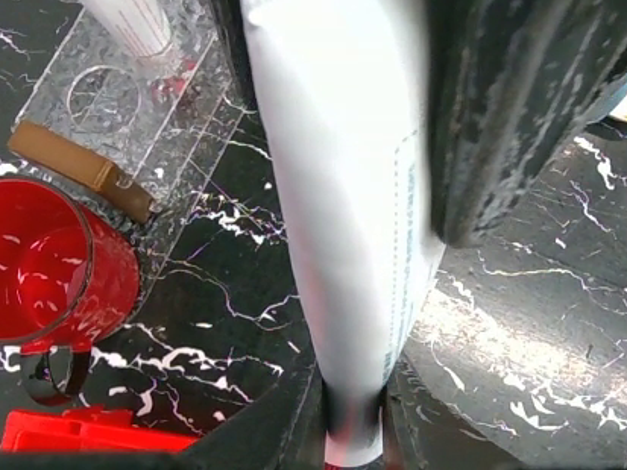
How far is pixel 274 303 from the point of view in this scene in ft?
1.286

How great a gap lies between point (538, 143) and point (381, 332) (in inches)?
1.59

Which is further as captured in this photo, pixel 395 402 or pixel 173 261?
pixel 173 261

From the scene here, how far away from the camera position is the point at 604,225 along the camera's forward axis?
1.290ft

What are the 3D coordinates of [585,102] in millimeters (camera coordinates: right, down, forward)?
(33, -16, 70)

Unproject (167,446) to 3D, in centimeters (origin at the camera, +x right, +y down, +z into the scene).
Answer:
(-7.4, 10.9, 30.1)

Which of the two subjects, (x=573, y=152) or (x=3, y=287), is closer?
(x=3, y=287)

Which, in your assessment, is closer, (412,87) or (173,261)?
(412,87)

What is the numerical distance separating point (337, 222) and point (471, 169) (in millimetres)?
18

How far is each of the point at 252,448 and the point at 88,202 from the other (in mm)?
361

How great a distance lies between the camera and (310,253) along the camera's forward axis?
0.082 meters

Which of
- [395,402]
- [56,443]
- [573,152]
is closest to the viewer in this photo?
[395,402]

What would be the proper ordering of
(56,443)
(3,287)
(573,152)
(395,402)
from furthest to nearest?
(573,152), (3,287), (56,443), (395,402)

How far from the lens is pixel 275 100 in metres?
0.064

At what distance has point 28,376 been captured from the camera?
31.3cm

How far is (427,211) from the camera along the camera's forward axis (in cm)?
8.2

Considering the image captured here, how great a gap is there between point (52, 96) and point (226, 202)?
0.392 feet

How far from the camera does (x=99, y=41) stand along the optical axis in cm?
35.8

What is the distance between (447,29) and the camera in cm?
6.2

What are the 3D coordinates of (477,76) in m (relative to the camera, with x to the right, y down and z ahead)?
(0.017, -0.016, 0.061)

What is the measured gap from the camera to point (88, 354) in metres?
0.369

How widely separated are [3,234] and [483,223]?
0.344 m

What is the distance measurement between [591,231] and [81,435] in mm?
339
